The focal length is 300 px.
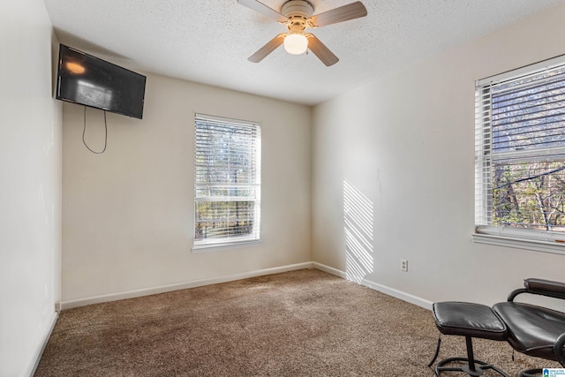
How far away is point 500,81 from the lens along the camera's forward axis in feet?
8.09

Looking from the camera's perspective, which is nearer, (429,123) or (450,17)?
(450,17)

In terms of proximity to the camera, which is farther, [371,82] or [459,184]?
[371,82]

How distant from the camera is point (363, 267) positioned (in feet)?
12.2

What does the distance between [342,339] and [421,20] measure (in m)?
2.58

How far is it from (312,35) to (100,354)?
2.77m

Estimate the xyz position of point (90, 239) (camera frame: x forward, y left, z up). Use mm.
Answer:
(3053, 1987, -530)

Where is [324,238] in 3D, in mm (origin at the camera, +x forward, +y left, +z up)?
(4402, -626, -751)

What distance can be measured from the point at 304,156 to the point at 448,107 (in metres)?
2.17

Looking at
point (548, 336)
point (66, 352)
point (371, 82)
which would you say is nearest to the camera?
point (548, 336)

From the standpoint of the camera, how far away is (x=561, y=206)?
2.17m

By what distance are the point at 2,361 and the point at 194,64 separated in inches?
110

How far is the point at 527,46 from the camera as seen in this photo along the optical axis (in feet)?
7.54

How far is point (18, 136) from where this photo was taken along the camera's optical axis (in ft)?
5.46

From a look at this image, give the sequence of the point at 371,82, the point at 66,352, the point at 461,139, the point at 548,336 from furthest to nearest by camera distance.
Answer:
the point at 371,82
the point at 461,139
the point at 66,352
the point at 548,336

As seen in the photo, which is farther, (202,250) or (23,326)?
(202,250)

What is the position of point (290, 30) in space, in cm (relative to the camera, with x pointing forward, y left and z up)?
(217, -6, 116)

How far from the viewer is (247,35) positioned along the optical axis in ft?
8.39

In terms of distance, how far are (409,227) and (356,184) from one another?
0.90 m

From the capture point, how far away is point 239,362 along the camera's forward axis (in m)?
2.02

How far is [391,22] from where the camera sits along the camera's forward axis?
92.2 inches

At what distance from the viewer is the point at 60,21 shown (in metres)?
2.40

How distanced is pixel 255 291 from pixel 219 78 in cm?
257
